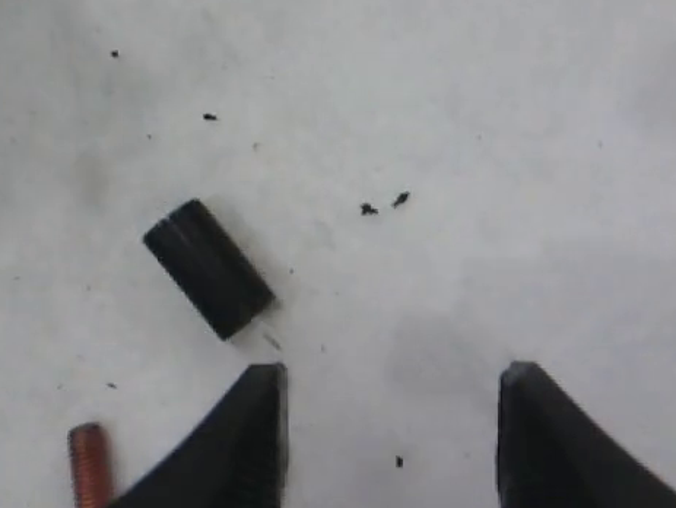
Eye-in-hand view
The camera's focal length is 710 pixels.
Tell me the distance between the camera and the spot at pixel (596, 66). (Unit: inches) -> About 7.6 inches
Distance of the spot at pixel (570, 56) from the lens in inches? -> About 7.6 inches
Quick check: how far is the spot at pixel (583, 234) from the spot at pixel (345, 472) in inches? -> About 3.9 inches
